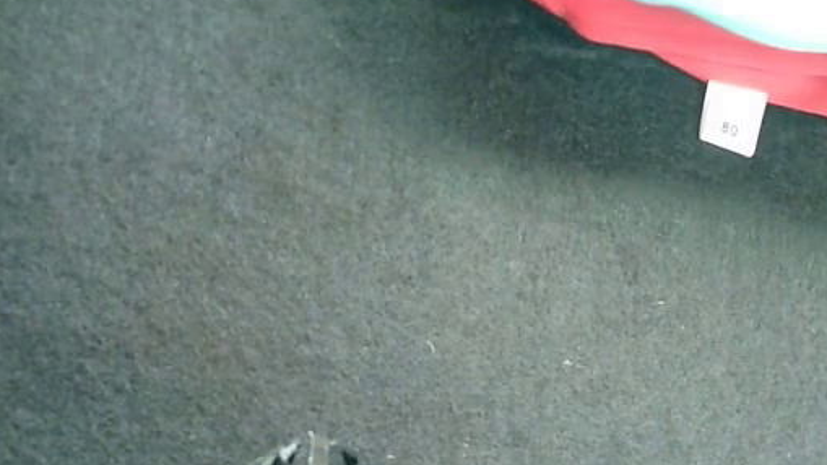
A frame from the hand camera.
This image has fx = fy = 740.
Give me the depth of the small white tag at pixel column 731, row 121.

Around 17.9 centimetres.

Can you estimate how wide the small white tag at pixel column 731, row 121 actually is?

Around 1.6 centimetres.

